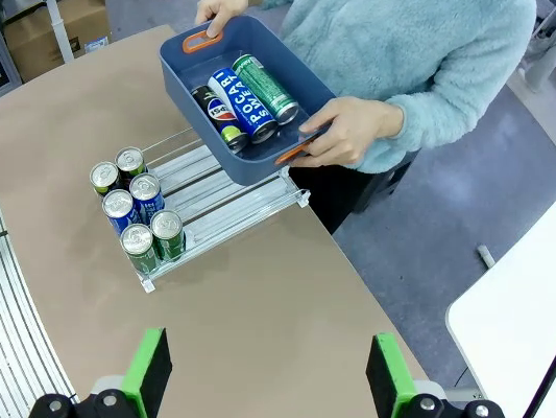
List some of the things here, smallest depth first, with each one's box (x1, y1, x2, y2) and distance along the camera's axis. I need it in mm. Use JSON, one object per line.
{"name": "black soda can", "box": [192, 86, 249, 154], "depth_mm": 541}
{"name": "blue soda can", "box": [208, 68, 277, 144], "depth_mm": 544}
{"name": "green soda can", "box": [120, 224, 160, 276], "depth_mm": 570}
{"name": "green soda can", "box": [233, 54, 299, 125], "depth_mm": 579}
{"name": "blue soda can", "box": [102, 189, 141, 236], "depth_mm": 586}
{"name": "green soda can", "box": [150, 210, 186, 261], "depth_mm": 586}
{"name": "blue soda can", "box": [129, 173, 165, 224], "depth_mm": 604}
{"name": "black soda can", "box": [90, 162, 122, 198], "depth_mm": 618}
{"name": "white wire rack", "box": [137, 129, 310, 293], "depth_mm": 757}

